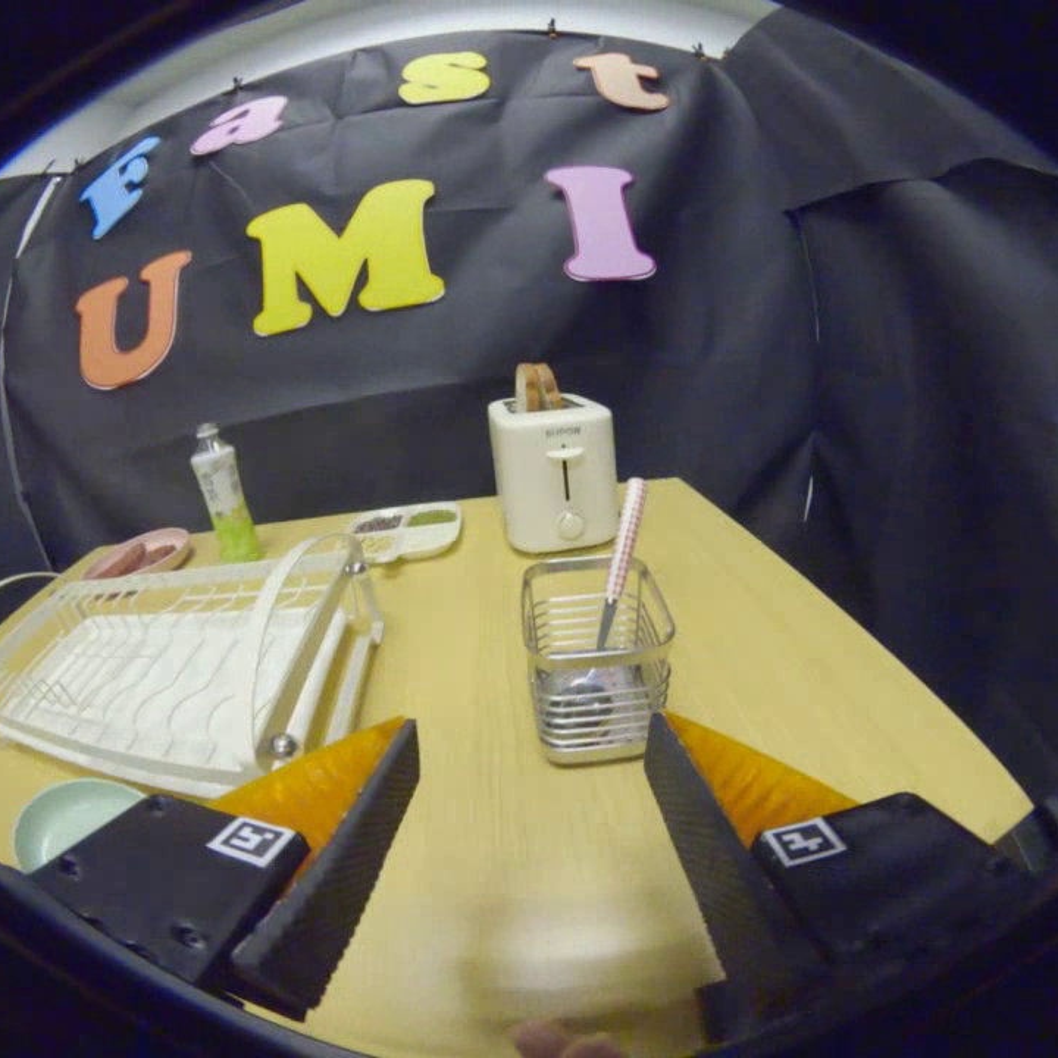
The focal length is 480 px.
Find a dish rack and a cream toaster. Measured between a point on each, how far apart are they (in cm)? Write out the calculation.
Dish rack: pixel (156, 678), depth ≈ 28.2 cm
Cream toaster: pixel (556, 445), depth ≈ 45.4 cm
Difference in the image plane ≈ 41.5 cm
Depth difference = 45.4 - 28.2 = 17.2 cm
Distance = sqrt(difference in the image plane^2 + depth difference^2) = sqrt(41.5^2 + 17.2^2) = 44.9 cm
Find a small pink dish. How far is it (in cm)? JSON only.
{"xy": [156, 548], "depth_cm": 60.2}
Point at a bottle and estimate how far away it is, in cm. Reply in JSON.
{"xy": [215, 460], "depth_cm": 48.4}
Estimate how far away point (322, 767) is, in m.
0.104
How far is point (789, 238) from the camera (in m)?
0.646
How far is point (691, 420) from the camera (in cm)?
80.0
